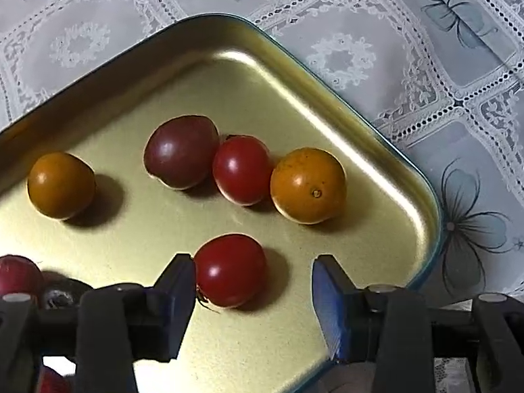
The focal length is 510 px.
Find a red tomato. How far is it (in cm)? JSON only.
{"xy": [232, 268], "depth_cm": 22.5}
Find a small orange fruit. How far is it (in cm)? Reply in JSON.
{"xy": [307, 179], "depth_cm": 23.8}
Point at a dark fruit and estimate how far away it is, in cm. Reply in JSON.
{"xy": [179, 152], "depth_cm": 26.0}
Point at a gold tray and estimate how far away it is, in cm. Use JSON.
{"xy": [217, 66], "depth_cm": 32.0}
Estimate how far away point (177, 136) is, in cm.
26.3
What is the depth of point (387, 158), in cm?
24.9
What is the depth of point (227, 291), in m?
0.224
